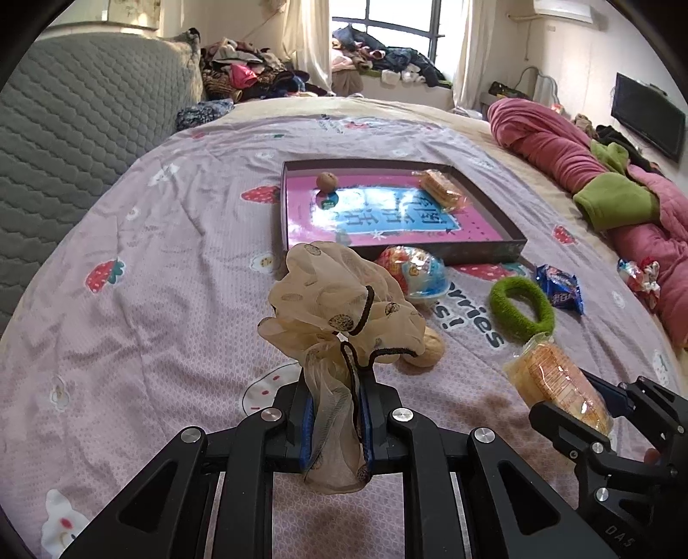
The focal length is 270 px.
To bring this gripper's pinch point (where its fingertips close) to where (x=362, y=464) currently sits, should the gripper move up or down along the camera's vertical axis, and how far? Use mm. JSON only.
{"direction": "down", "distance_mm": 28}

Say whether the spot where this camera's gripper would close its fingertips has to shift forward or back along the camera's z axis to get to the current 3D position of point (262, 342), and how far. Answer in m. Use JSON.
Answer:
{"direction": "forward", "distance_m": 0.064}

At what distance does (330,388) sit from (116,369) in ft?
0.65

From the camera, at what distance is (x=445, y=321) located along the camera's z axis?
222mm

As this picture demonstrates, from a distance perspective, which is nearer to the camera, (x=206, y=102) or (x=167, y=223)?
(x=167, y=223)

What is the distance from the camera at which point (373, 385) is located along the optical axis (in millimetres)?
94

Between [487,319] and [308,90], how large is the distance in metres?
2.17

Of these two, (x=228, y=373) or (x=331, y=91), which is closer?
(x=228, y=373)

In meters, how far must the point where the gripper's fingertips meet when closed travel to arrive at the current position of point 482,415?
0.12

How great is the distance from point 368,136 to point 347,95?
84.88 inches

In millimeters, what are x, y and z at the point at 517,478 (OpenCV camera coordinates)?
(48, 50, 46)

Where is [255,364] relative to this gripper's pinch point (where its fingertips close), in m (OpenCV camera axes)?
(-0.061, 0.016, 0.050)

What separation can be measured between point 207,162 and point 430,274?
478 millimetres

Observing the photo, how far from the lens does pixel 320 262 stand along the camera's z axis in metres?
0.10

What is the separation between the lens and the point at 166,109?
69.4cm

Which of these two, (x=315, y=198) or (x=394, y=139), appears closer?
(x=315, y=198)

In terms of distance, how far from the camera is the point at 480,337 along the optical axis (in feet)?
0.68

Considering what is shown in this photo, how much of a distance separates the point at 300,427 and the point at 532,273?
1.114ft

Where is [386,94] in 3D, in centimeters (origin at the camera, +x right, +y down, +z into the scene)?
(48.0, -205.7, 213.3)

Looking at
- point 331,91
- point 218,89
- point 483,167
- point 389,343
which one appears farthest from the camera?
point 331,91

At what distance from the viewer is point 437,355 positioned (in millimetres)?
179

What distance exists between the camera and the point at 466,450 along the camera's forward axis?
0.212 feet

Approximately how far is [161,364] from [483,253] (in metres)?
0.34

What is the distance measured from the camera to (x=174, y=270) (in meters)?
0.24

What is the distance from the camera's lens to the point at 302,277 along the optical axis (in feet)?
0.32

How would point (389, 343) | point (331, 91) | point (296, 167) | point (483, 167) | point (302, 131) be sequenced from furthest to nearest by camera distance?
point (331, 91), point (302, 131), point (483, 167), point (296, 167), point (389, 343)

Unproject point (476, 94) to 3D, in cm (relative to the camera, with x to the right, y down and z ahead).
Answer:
(153.6, -225.5, 204.8)
